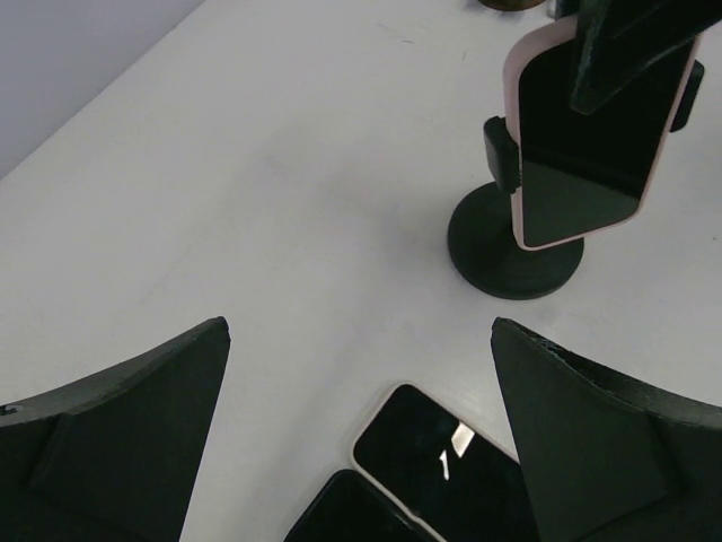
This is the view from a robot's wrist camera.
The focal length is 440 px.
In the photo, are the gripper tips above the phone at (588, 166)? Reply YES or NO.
NO

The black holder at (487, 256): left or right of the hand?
right

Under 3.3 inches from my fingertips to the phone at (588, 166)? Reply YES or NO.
NO

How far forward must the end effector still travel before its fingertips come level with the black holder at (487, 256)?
roughly 16.1 centimeters

